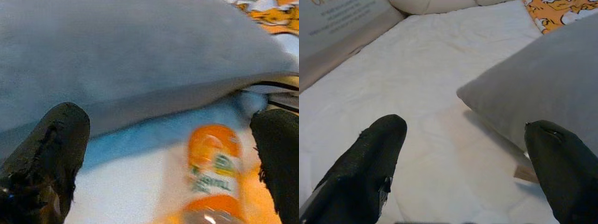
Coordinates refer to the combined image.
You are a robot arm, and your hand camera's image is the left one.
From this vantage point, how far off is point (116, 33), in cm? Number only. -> 24.5
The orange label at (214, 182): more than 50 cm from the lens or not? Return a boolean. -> false
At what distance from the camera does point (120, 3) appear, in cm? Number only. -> 26.9
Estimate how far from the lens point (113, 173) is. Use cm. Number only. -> 27.6
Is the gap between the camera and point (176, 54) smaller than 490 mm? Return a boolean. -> true
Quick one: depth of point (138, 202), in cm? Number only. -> 25.3
